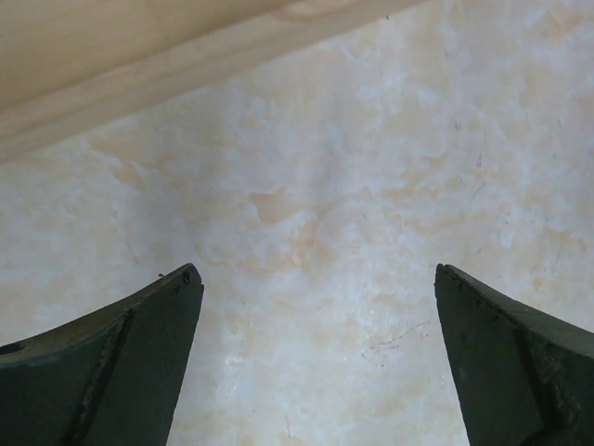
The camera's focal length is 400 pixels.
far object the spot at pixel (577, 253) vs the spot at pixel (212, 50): spot at pixel (577, 253)
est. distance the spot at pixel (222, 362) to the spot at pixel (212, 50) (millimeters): 245
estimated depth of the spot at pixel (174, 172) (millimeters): 315
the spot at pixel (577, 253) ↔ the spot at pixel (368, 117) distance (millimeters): 244
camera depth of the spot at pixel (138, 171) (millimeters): 311
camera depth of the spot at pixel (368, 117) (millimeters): 334
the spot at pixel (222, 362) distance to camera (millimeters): 329
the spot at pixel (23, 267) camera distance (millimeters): 304
